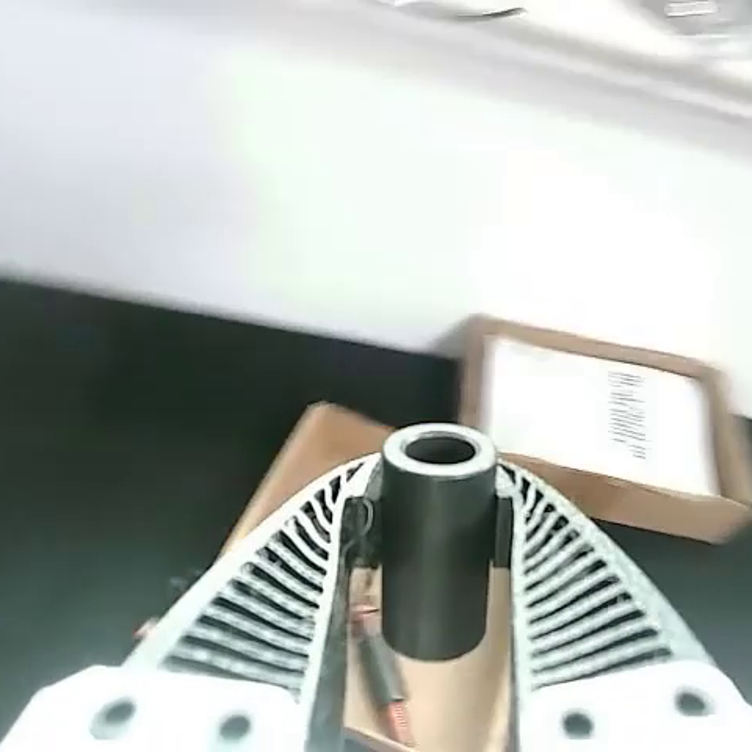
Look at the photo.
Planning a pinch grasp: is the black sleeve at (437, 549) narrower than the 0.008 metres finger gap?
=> No.
